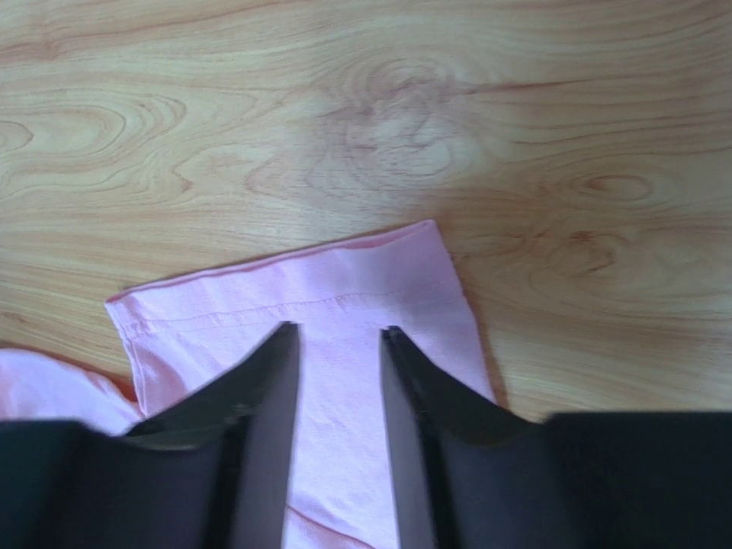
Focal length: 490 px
- what is the distance from camera to the flat sleeve seen at <339, 286> minus the distance to the point at <244, 409>
- around 8.4 centimeters
- The point at <412, 433> — depth?
- around 7.3 centimeters
- By how much does the camera's distance to the point at <367, 189> exceed its distance to the point at <698, 30>?
- around 4.7 centimeters
- How far away does the point at <33, 350> sit from the point where this was shot?
- around 30.3 centimeters
- Which of the point at <252, 138> and the point at <32, 356> is at the front, depth-wise?
- the point at <252, 138>
- Any idea how far the flat sleeve seen at <339, 286> is from the point at <33, 350>?
- around 25.2 centimeters
- how far away is the point at <698, 30> from the point at <252, 138>
- around 11.4 centimeters
- how far is it the point at <412, 433> to the point at <244, 409>
- around 2.8 centimeters
